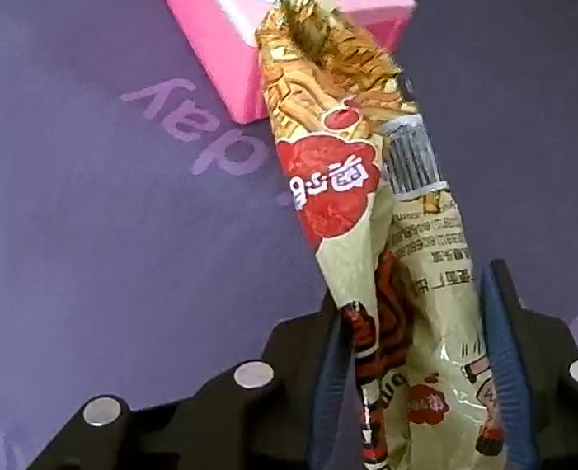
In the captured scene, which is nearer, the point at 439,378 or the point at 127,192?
the point at 439,378

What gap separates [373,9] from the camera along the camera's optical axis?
0.552 ft

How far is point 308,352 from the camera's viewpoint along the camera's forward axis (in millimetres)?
91

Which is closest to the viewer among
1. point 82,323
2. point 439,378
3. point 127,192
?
point 439,378

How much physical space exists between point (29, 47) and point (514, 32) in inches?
10.20

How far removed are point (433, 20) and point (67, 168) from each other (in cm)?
19.8

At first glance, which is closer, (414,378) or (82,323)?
(414,378)

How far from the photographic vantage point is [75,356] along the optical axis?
0.446 ft

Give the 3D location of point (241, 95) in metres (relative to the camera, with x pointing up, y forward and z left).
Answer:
(0.049, 0.176, 0.018)

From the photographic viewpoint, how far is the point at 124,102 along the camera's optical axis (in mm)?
183

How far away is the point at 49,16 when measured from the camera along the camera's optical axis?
0.200 meters

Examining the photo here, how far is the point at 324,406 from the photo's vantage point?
8.4 cm

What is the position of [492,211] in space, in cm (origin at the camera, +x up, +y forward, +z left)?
(0.8, 18.7, -7.9)

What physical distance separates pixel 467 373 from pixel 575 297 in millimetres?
98

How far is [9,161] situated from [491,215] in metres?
0.183

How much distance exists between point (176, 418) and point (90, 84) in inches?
5.85

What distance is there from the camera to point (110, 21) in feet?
0.669

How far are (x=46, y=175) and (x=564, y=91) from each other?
0.252 meters

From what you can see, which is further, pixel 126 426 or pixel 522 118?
pixel 522 118

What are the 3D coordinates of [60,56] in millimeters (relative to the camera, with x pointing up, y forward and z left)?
(69, 190, 100)

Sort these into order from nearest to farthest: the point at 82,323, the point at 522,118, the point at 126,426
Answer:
the point at 126,426 < the point at 82,323 < the point at 522,118

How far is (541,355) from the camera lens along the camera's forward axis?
0.079 meters

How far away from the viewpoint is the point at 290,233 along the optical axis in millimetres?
168
